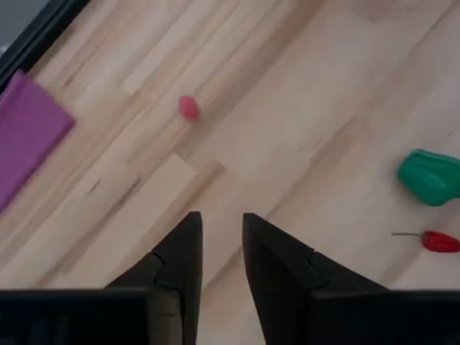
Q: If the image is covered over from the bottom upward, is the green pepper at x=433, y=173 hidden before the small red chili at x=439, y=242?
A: No.
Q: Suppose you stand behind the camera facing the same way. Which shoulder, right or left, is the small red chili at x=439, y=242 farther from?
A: Left.
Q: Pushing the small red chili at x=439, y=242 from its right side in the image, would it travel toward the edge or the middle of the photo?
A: The middle.
